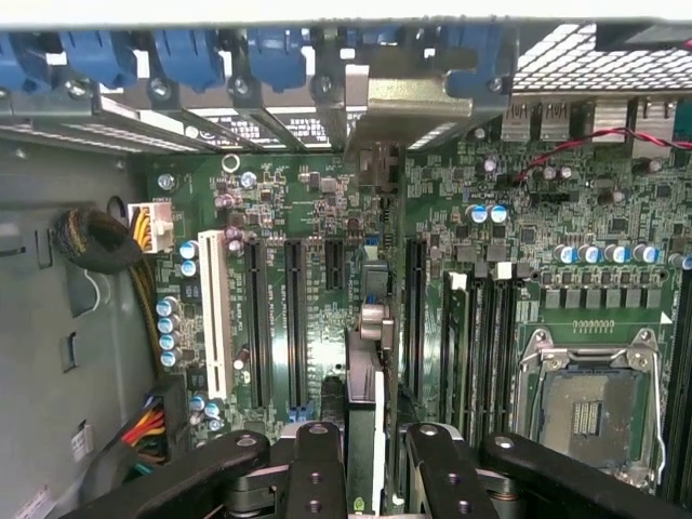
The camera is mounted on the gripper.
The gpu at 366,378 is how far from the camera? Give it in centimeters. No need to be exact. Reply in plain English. From the lens, the gpu at 366,378 is about 14cm away.
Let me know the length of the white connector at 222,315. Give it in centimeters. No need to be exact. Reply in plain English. The maximum extent of the white connector at 222,315 is roughly 9cm.
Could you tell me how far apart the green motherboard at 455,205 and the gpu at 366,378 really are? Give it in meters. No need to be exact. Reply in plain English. Going straight from the green motherboard at 455,205 to the gpu at 366,378 covers 0.11m.
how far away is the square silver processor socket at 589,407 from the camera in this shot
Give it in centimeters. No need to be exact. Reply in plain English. Looking through the camera, the square silver processor socket at 589,407 is about 23cm away.
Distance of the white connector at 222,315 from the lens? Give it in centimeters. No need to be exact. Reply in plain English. From where the picture was taken, the white connector at 222,315 is about 21cm away.
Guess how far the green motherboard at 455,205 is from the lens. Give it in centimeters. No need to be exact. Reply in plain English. The distance from the camera to the green motherboard at 455,205 is 21cm.
